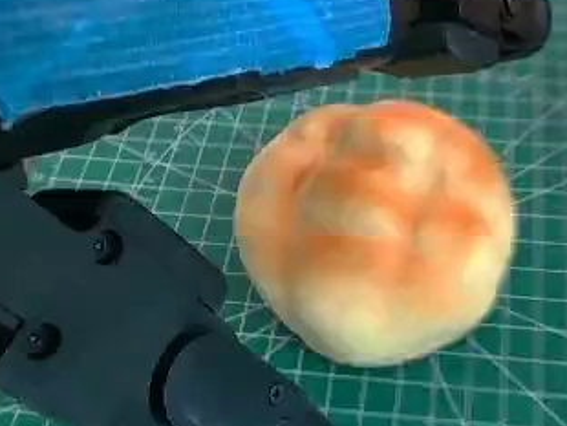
Operator: Is the round bun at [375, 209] more than 20 centimeters in width? Reply YES or NO.
Robot: NO.
Operator: which direction does the round bun have to move sideways to be centered in the pic?
Robot: Left.
